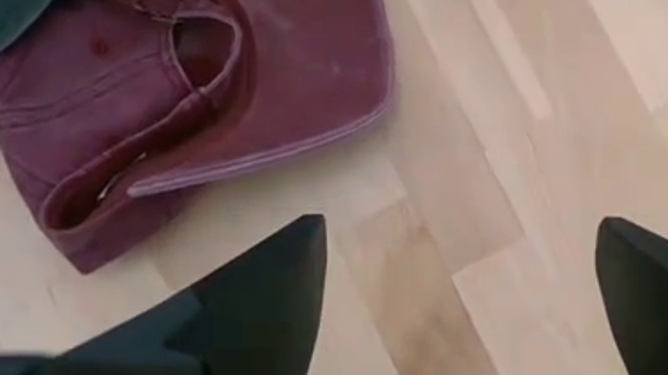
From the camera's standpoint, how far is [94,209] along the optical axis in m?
0.294

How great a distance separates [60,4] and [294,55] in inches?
5.27

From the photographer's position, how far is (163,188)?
0.272 m

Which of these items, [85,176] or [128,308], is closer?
[85,176]

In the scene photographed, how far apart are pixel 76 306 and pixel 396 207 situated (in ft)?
0.595

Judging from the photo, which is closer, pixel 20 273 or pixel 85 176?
pixel 85 176

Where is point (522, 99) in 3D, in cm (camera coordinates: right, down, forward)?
(10.6, -4.9, 31.1)

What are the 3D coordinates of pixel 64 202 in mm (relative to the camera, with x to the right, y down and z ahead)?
(-123, 6, 284)

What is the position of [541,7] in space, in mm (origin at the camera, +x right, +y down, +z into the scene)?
(119, -103, 313)

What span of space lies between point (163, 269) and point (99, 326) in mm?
45

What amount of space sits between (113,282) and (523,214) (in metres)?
0.226

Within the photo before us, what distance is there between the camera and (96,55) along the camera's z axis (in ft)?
1.093

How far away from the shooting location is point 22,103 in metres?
0.326

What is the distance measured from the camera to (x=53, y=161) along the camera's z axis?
30.9 cm

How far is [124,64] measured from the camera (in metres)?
0.323

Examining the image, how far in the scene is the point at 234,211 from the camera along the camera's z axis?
1.071 ft

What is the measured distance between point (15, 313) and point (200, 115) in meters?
0.150

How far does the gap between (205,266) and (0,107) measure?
13.8cm

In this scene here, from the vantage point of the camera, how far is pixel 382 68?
0.312 m

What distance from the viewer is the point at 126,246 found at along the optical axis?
305 millimetres
